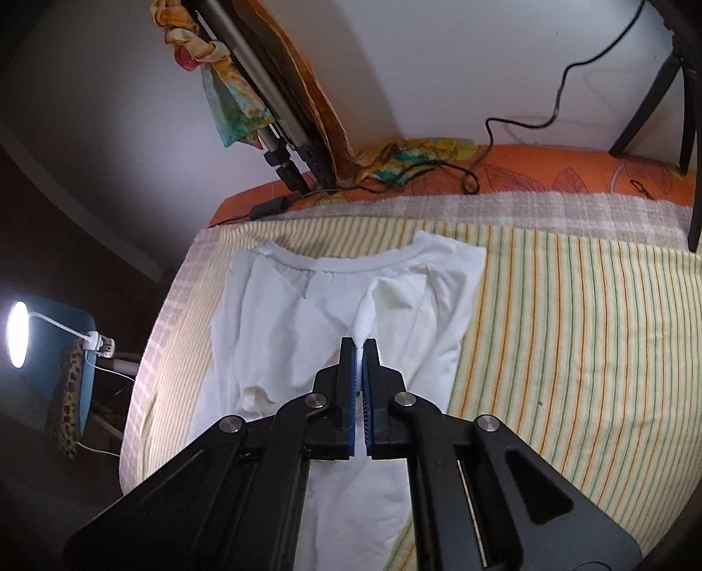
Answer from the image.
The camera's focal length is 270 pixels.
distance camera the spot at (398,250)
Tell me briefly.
It's about 22.1 centimeters away.
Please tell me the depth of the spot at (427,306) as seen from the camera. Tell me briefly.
It's about 17.4 centimeters away.
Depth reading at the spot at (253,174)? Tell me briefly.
I'd estimate 40.8 centimeters.
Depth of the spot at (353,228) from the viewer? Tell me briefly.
About 26.0 centimeters from the camera.
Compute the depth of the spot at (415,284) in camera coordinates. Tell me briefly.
Looks like 17.7 centimeters.
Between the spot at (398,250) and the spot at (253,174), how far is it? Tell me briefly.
roughly 31.3 centimeters
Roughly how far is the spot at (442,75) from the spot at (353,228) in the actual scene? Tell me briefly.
Around 17.7 centimeters, point to point.
